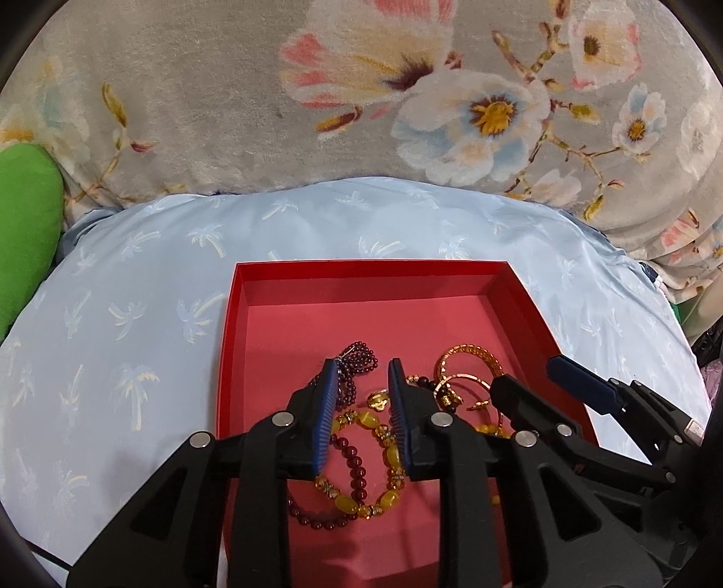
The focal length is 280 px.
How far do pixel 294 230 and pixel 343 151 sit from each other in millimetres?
132

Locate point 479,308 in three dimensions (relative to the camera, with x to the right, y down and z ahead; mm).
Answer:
(115, 15, 256)

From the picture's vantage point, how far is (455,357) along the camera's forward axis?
0.217 meters

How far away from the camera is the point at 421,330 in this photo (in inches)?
9.07

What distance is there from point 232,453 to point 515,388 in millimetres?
116

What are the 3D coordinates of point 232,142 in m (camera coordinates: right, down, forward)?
(-0.156, -0.181, 0.273)

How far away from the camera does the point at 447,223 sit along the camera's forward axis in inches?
11.42

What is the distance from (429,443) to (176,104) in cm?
36.6

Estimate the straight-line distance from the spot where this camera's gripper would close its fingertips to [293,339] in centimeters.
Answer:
9.2

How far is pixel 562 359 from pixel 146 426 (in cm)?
27.8

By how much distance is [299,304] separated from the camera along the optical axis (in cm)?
22.8

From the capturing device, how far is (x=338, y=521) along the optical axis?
12.4 centimetres

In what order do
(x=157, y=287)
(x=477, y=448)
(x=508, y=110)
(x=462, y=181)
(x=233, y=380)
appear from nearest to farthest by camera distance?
(x=477, y=448) < (x=233, y=380) < (x=157, y=287) < (x=508, y=110) < (x=462, y=181)

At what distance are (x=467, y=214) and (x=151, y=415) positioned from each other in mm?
368

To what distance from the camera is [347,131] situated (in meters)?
0.292

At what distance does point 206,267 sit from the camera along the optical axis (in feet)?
0.749

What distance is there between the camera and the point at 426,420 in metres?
0.076

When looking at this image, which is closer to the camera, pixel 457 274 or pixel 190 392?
pixel 190 392

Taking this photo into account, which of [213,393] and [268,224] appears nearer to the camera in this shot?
[213,393]

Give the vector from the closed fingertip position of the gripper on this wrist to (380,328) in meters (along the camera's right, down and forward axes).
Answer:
(0.015, -0.006, 0.095)

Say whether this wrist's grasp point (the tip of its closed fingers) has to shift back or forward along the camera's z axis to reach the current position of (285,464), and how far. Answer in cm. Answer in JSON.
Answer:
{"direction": "back", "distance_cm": 6.9}

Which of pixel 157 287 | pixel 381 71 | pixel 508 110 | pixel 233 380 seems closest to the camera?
pixel 233 380

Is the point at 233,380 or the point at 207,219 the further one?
the point at 207,219

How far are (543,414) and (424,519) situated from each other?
0.357 ft

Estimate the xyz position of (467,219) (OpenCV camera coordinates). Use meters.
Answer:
(0.123, -0.087, 0.300)

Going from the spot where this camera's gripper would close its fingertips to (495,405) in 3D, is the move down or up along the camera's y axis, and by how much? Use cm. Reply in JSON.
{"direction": "down", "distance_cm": 2.0}

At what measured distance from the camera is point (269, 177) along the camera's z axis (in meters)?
0.333
